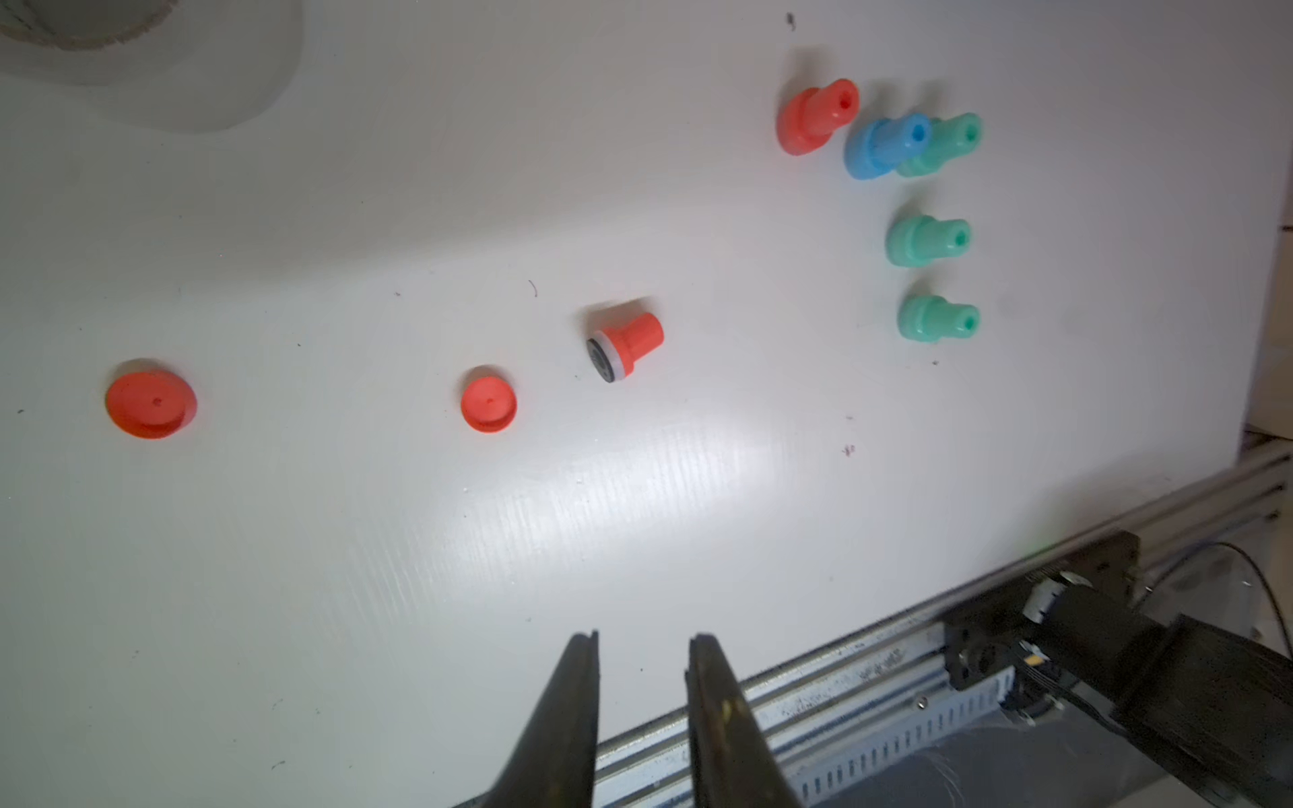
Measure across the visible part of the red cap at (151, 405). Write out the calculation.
Actual size ~ 2.7 cm
Opposite edges: (146, 370), (156, 438)
Size in pixels = sqrt((156 - 146)**2 + (438 - 370)**2) = 69 px
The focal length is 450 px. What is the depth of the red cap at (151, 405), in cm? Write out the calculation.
Depth = focal length * actual size / size in pixels = 450 * 2.7 / 69 = 17.6 cm
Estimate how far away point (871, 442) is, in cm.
29.5
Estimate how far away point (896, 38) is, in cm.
23.9
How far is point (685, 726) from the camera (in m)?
0.30
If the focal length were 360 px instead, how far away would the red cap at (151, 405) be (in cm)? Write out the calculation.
Depth = focal length * actual size / size in pixels = 360 * 2.7 / 69 = 14.1 cm
